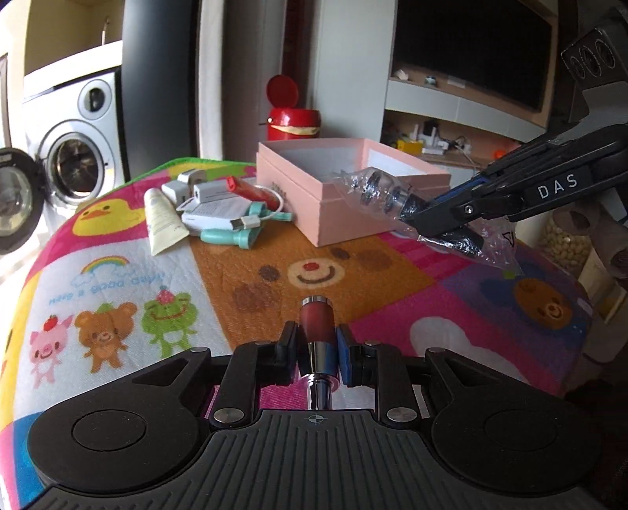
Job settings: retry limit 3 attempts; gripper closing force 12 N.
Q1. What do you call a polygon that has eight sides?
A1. An octagon

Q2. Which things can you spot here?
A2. Two grippers, a red and silver tube, a pink box, clear plastic packaging, a pile of small items, a cartoon-patterned cloth, a washing machine, a red bin and a dark screen

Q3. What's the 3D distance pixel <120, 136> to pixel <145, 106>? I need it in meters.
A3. 0.18 meters

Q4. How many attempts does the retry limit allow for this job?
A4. The retry limit allows 3 attempts.

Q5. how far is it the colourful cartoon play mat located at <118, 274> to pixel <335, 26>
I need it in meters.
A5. 1.73 meters

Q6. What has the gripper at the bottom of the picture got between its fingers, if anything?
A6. It has a small tube with a dark red top and a shiny silver base, which looks like a lipstick.

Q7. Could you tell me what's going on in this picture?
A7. A black gripper holds a small red and silver tube over a colourful cartoon-patterned cloth, while another robot arm holds a clear plastic package by an open pink box, with a washing machine in the background.

